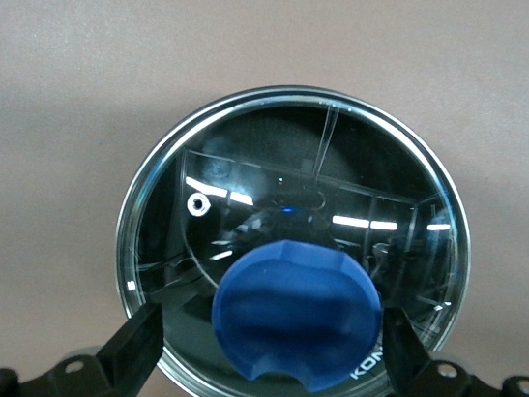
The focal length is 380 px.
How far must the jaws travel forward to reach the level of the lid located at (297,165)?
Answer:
5.1 cm more.
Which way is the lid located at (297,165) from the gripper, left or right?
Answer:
Should be right.
